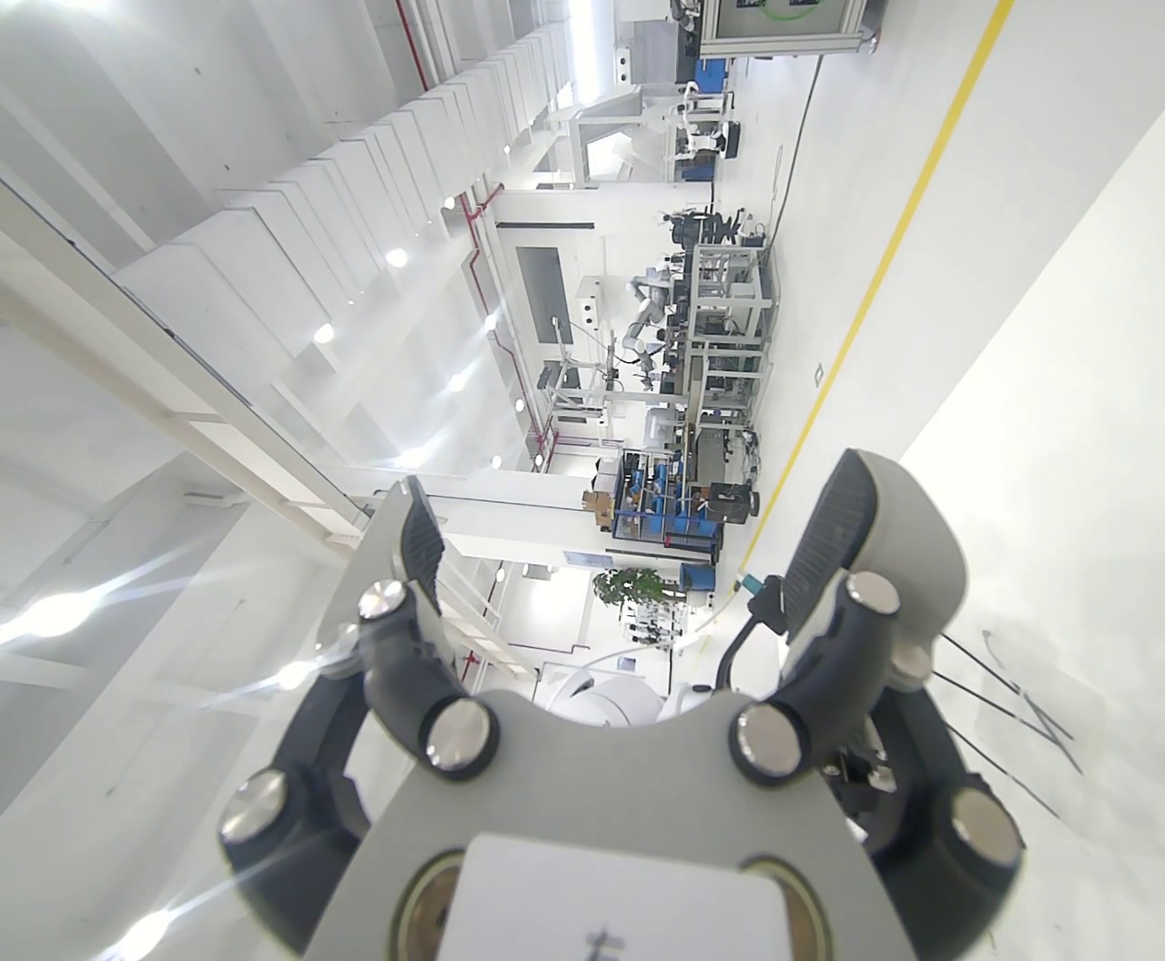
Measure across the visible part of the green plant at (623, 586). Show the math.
Physical size ≈ 123.1 cm
Edge pixels: (594, 588), (674, 583)
Apparent size = √((674 - 594)² + (588 - 583)²) = 80 px
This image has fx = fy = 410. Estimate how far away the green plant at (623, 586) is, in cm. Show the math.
Depth = focal length · physical size / apparent size = 410 · 123.1 / 80 = 630.9 cm
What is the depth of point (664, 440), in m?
4.867
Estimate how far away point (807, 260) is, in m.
3.152
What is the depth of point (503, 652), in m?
7.854
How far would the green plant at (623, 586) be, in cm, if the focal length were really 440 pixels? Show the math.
Depth = focal length · physical size / apparent size = 440 · 123.1 / 80 = 677.0 cm
